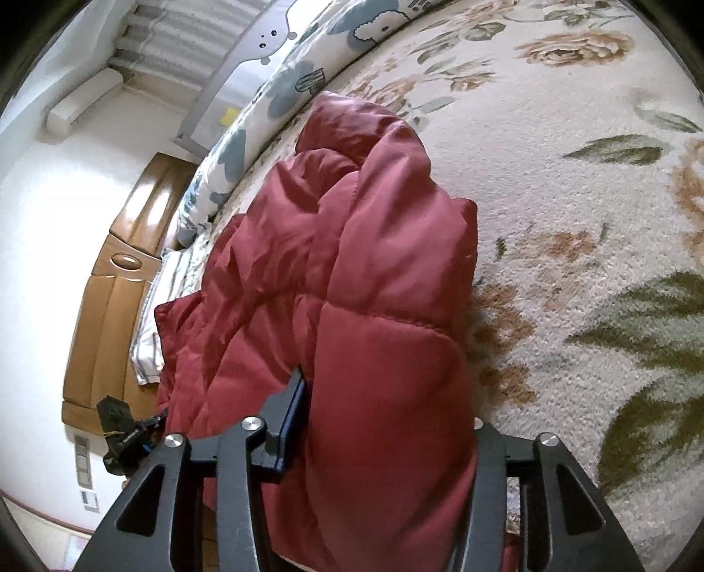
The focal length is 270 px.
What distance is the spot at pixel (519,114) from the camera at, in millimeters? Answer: about 155 mm
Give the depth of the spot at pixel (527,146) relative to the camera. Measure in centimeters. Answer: about 14.5 cm
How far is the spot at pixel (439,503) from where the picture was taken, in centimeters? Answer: about 6.1 cm
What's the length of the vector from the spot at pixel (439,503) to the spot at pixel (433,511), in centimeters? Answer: about 0.3 cm
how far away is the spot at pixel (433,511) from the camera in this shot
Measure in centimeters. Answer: about 6.0 cm
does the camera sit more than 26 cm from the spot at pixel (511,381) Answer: nope
